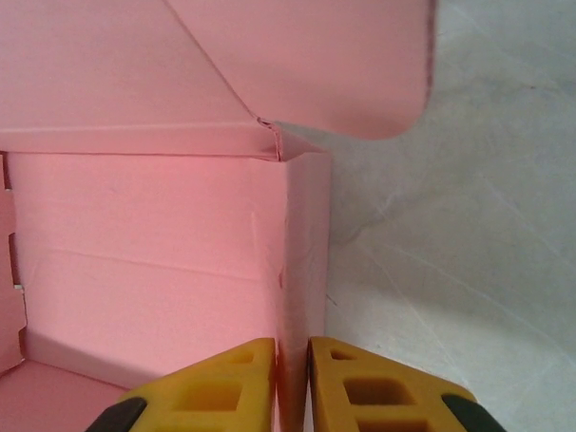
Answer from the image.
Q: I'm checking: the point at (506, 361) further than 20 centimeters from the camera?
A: No.
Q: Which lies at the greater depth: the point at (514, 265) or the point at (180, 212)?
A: The point at (180, 212).
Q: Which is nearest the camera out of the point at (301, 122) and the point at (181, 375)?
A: The point at (181, 375).
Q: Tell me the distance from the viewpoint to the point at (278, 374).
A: About 8.2 centimeters.
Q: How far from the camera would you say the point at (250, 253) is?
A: About 13.3 centimeters.
